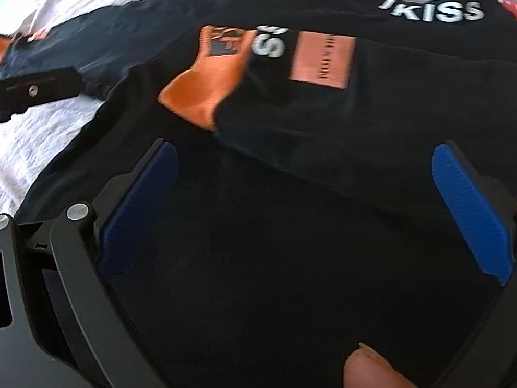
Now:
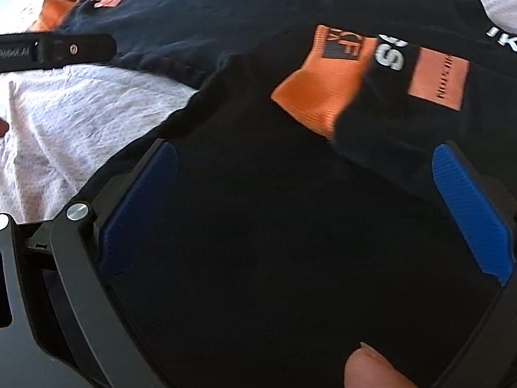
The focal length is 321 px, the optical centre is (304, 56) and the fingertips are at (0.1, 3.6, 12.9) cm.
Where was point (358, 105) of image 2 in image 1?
[238, 97]
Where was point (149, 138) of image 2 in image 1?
[68, 151]
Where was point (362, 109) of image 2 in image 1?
[242, 100]
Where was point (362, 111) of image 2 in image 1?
[242, 102]
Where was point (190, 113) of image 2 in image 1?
[96, 125]
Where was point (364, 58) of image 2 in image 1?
[244, 50]
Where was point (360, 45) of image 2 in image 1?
[240, 39]
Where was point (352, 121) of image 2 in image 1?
[232, 112]
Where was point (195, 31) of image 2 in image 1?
[107, 49]
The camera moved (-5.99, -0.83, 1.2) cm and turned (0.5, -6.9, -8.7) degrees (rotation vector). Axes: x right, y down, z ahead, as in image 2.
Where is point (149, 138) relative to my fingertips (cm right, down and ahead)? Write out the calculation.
Match in image 1: (68, 151)
Lens distortion: too large to triangulate
Depth by eye ≈ 19.3 cm
Right of the camera ≈ -10.5 cm
Down from the camera ≈ 5.5 cm
Offset = (right, down, depth) - fingertips = (-10.5, 5.5, 19.3) - (0.1, 3.6, 12.9) = (-10.6, 1.9, 6.4) cm
Would closing now pinch that exact spot? no
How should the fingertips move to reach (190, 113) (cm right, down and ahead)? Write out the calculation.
Match in image 1: (96, 125)
Lens distortion: too large to triangulate
Depth by eye ≈ 21.0 cm
Right of the camera ≈ -8.0 cm
Down from the camera ≈ 4.0 cm
Offset = (right, down, depth) - fingertips = (-8.0, 4.0, 21.0) - (0.1, 3.6, 12.9) = (-8.1, 0.4, 8.1) cm
Would closing now pinch that exact spot? no
